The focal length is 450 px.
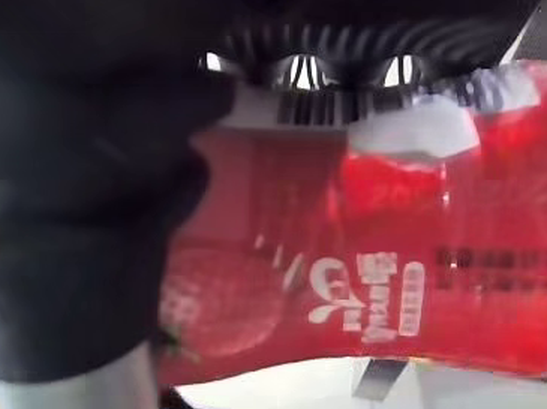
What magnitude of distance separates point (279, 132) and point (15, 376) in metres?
0.056

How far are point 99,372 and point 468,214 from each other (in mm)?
63

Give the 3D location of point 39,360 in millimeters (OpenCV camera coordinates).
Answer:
(-32, 21, 58)

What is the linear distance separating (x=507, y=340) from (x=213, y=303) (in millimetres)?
57

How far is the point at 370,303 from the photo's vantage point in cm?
8.2

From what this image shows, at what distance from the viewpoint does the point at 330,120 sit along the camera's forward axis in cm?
8.5

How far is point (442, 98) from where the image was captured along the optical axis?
8.3 centimetres

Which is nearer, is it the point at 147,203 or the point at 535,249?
the point at 147,203

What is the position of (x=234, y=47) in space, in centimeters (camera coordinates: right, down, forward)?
(-0.7, -2.7, 8.4)

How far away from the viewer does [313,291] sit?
0.081 metres

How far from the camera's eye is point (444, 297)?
83 mm

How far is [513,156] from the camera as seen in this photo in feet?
0.250

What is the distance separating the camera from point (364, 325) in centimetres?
8.6

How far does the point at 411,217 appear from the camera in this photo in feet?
0.253

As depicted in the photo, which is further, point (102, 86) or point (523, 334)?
point (523, 334)

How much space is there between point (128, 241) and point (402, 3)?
0.051m

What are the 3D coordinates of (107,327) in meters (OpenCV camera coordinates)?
(-0.023, 0.017, 0.061)

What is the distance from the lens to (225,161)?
7.8 cm

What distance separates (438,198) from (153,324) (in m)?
0.051

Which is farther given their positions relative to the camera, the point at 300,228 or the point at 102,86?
the point at 300,228
